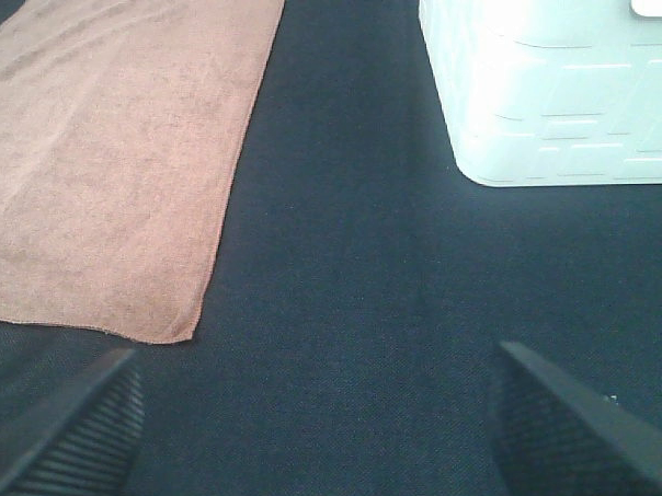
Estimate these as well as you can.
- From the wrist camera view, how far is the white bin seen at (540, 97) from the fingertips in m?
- 0.353 m.
